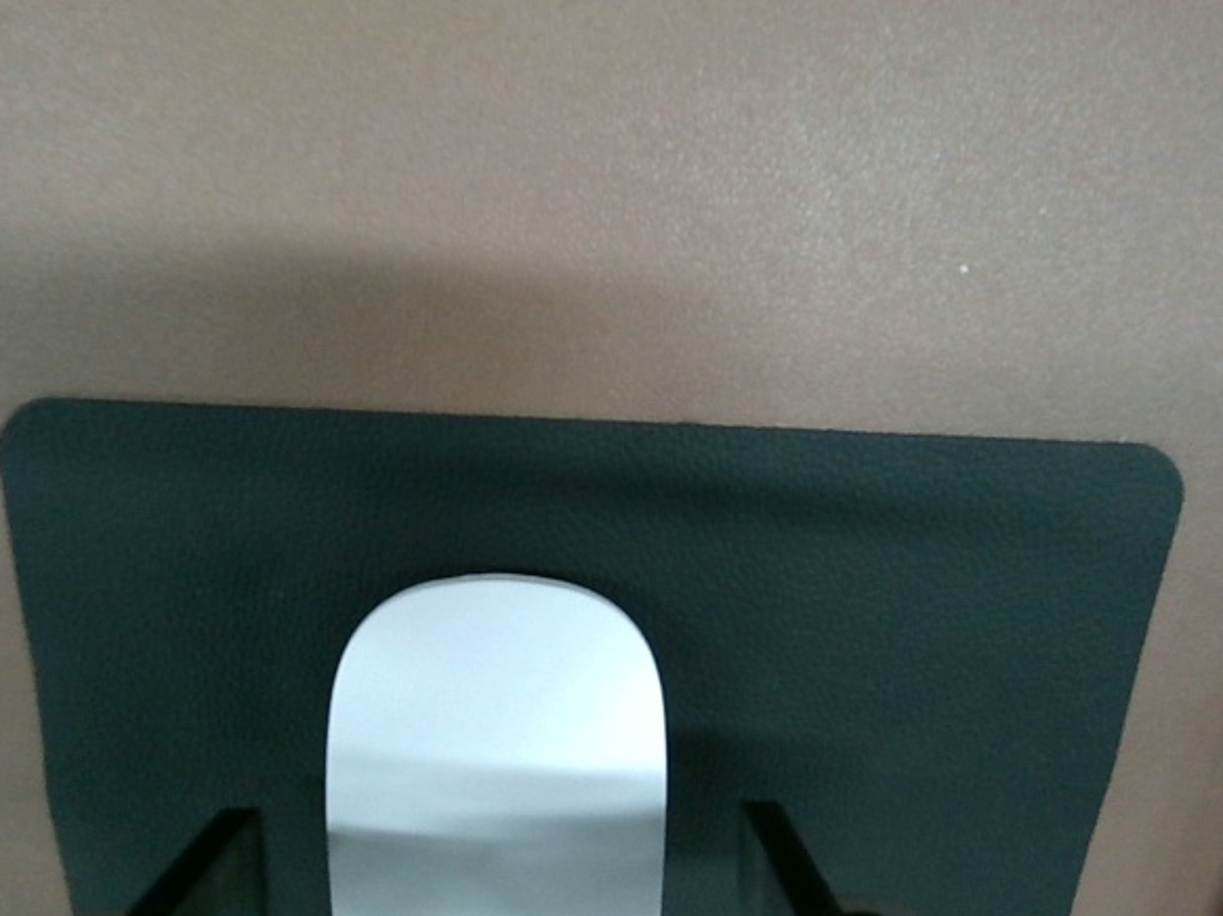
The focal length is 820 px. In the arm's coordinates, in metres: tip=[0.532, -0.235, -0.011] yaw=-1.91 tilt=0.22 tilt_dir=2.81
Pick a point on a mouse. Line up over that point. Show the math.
Mouse: pixel (499, 799)
Spot straight below the gripper: (506, 821)
Error right in the picture ≈ 0.000 m
Error up in the picture ≈ 0.016 m
Picture right, in the arm's axes = (cos(yaw), sin(yaw)) = (cos(-1.91), sin(-1.91)) = (-0.333, -0.943)
Picture up, in the arm's axes = (-sin(yaw), cos(yaw)) = (0.943, -0.333)
Move = error right × picture right + error up × picture up = 0.000 × (-0.333, -0.943) + 0.016 × (0.943, -0.333) = (0.015, -0.005) m
New position = tip + move = (0.532, -0.235) + (0.015, -0.005) = (0.547, -0.240) m
Distance to move = √(0.015² + (-0.005)²) = 0.016 m
Lined up before the move (within 0.02 m)? 0.016 < 0.02, so yes
